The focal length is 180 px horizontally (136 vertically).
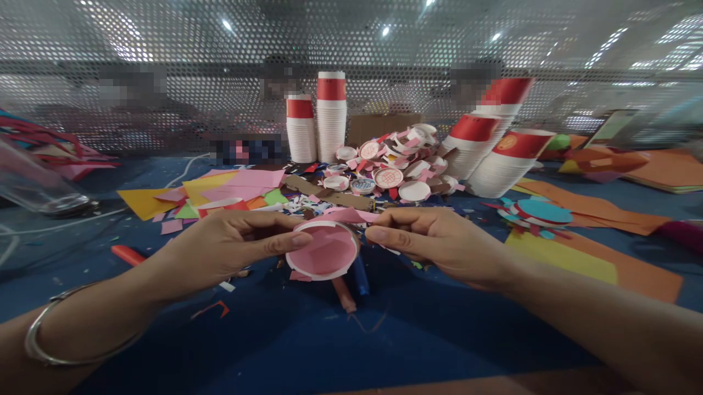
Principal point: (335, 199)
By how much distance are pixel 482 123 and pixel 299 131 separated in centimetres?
35.5

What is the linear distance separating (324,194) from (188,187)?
26.5 centimetres

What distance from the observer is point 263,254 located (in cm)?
13.9

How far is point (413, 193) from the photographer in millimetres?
327

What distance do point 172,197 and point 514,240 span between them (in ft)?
1.872

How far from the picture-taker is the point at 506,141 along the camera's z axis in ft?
0.975

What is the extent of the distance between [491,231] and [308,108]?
469 millimetres

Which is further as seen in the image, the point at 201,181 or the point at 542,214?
the point at 201,181

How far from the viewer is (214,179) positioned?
370 millimetres

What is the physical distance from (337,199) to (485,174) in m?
0.281

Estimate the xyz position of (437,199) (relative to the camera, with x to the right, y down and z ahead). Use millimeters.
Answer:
(194, -1, 337)

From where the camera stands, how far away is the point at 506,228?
280mm

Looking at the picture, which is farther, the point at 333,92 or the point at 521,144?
the point at 333,92

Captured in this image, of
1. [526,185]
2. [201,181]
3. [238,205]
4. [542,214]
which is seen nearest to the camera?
[238,205]

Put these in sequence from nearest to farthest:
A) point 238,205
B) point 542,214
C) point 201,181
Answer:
1. point 238,205
2. point 542,214
3. point 201,181

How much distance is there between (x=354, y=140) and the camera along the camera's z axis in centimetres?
47.1

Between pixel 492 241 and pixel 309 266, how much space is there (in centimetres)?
15.9

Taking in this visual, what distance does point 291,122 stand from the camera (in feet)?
1.369

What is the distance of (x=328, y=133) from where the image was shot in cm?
42.9

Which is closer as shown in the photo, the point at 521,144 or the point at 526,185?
the point at 521,144

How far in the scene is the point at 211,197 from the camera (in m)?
0.329

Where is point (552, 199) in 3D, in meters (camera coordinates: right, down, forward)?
(0.440, 0.000, 0.359)

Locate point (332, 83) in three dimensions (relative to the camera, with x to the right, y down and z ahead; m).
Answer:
(-0.005, -0.303, 0.348)
